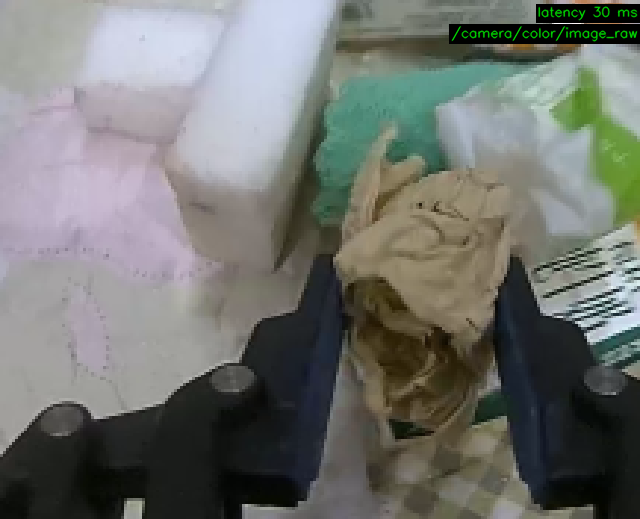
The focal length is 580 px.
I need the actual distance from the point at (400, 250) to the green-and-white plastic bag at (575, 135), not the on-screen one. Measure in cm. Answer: 6.3
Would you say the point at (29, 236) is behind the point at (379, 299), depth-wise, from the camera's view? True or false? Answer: True
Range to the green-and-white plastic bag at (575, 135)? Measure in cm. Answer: 13.5
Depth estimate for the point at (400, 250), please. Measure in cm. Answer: 11.0
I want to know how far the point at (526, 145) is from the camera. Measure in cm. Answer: 13.5
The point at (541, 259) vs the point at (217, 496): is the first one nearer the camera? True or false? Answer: False
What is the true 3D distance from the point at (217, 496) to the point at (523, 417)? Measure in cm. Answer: 4.7
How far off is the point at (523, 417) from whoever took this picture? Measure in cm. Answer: 8.4
